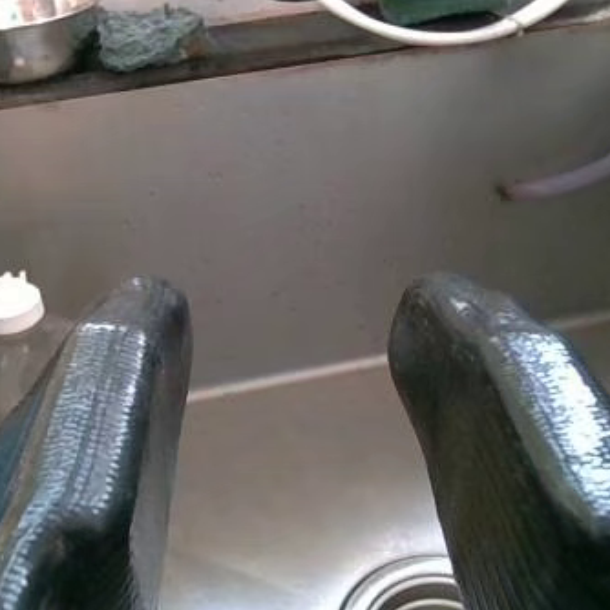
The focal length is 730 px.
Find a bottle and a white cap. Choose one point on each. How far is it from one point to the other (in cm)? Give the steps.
Bottle: at (0, 377), depth ≈ 33.7 cm
White cap: at (11, 309), depth ≈ 33.2 cm
Offset across the image ≈ 3.3 cm
Depth offset = 33.7 - 33.2 = 0.5 cm
Straight-line distance = √(offset across the image² + depth offset²) = √(3.3² + 0.5²) = 3.3 cm
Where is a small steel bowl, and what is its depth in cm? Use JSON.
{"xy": [24, 39], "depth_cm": 36.7}
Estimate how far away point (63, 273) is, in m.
0.43
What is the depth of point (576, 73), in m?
0.43
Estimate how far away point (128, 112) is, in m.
0.39
